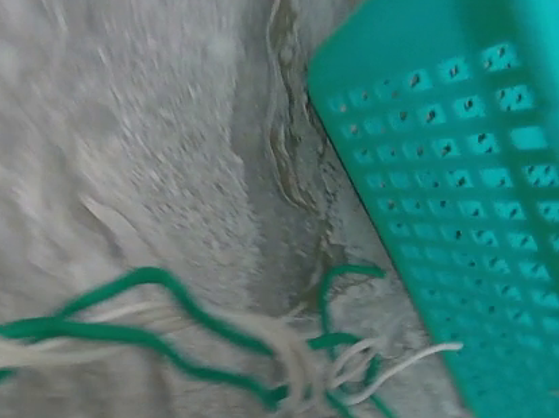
In this image, which is closer: point 535,285 or point 454,19?
1. point 454,19
2. point 535,285
1

What is the distance between the camera and the teal basket at 511,170?
1. 14 cm
2. 22 cm
3. 51 cm
4. 33 cm
1

I'd like to know the distance between point 151,35 and the teal basket at 511,170.
1. 18 cm
2. 11 cm
2

Give me the range from the camera to point 119,135.
1. 4 cm
2. 16 cm
3. 8 cm
4. 30 cm
2

Give me the depth of point 151,35.
1. 30 cm
2. 17 cm
3. 10 cm
4. 53 cm
2

For this photo, is point 112,58 or point 430,326 closer to the camera?
1. point 112,58
2. point 430,326
1

Please estimate how far point 535,285 lies from point 112,58.
1. 14 cm
2. 29 cm
1

please estimate depth for point 158,294
1. 16 cm
2. 29 cm
1

